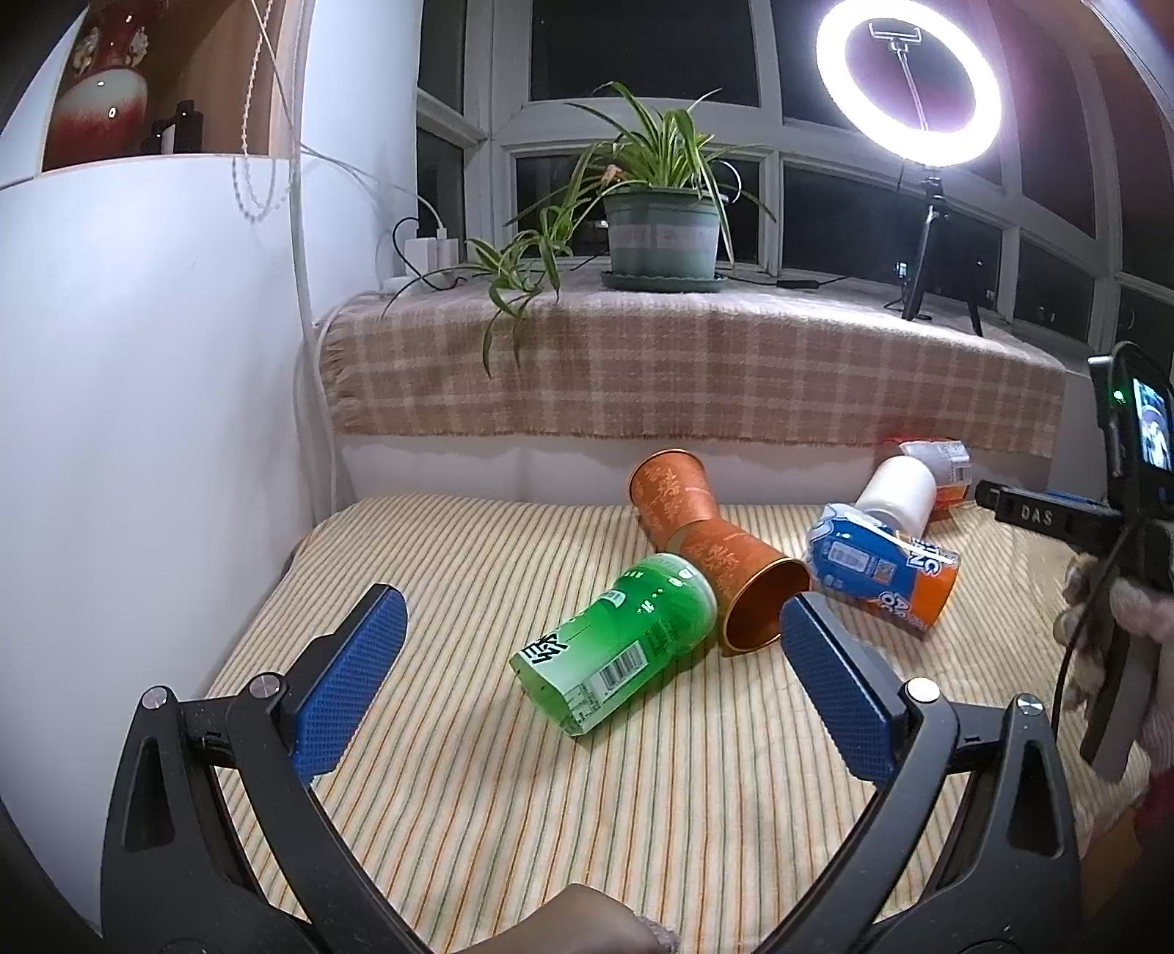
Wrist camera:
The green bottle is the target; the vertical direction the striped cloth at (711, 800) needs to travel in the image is up.
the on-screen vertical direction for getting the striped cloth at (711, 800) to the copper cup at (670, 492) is up
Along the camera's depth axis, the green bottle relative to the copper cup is closer.
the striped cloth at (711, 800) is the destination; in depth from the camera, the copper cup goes closer
